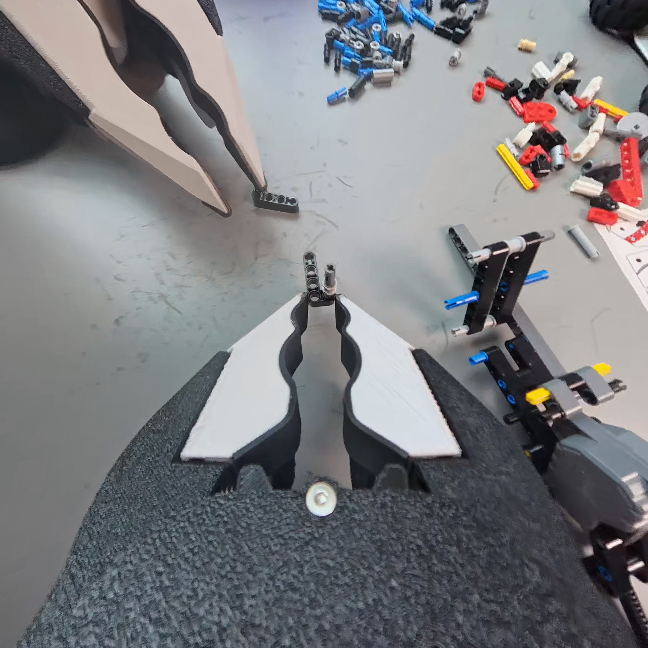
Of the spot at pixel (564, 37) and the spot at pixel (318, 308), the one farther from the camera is the spot at pixel (564, 37).
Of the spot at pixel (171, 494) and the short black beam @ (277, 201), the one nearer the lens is the spot at pixel (171, 494).
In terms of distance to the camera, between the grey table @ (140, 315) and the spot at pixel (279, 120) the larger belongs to the spot at pixel (279, 120).
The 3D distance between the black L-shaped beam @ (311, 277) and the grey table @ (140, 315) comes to 10.8 centimetres.
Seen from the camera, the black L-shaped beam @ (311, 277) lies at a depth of 15.2 centimetres.
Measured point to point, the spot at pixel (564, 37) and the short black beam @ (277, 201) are 29.1 centimetres apart.
